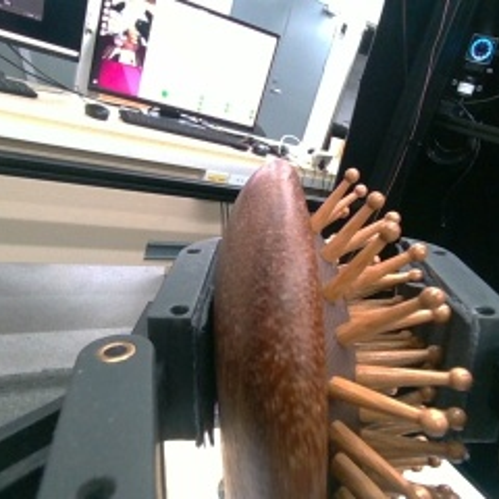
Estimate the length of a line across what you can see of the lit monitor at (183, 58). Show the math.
True span: about 61.1 cm
Endpoints: (98, 36), (267, 81)
Span in pixels = sqrt((267 - 98)^2 + (81 - 36)^2) = 175 px
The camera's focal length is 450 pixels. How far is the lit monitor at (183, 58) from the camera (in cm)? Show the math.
Depth = focal length * true span / span in pixels = 450 * 61.1 / 175 = 157.1 cm
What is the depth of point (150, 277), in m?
2.081
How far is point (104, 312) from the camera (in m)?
1.713
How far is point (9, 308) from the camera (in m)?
1.571
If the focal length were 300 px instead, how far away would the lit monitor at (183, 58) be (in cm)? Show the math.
Depth = focal length * true span / span in pixels = 300 * 61.1 / 175 = 104.7 cm
